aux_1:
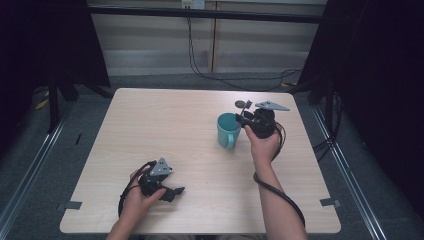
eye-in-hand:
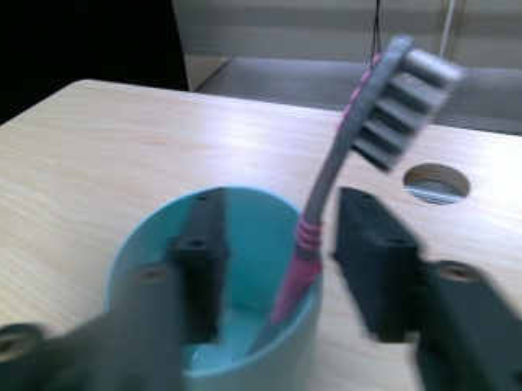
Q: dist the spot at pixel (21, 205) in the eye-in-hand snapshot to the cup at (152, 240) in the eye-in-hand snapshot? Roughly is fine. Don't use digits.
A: Twenty-six centimetres.
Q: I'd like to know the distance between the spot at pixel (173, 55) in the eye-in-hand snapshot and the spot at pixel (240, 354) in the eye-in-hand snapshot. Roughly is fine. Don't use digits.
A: One hundred thirty-two centimetres.
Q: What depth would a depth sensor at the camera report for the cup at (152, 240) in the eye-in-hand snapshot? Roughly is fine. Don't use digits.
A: Sixteen centimetres.
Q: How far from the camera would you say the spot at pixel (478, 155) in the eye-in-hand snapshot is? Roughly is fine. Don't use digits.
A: Thirty-one centimetres.
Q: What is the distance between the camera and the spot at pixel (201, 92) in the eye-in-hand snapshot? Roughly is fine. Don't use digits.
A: One hundred ninety-one centimetres.
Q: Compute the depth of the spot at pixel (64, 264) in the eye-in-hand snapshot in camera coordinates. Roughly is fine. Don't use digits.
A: Twenty-eight centimetres.
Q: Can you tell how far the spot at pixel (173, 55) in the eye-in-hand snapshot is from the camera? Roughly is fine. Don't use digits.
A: One hundred thirty-two centimetres.
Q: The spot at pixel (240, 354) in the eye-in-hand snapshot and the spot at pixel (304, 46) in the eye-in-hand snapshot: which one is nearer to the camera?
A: The spot at pixel (240, 354) in the eye-in-hand snapshot.
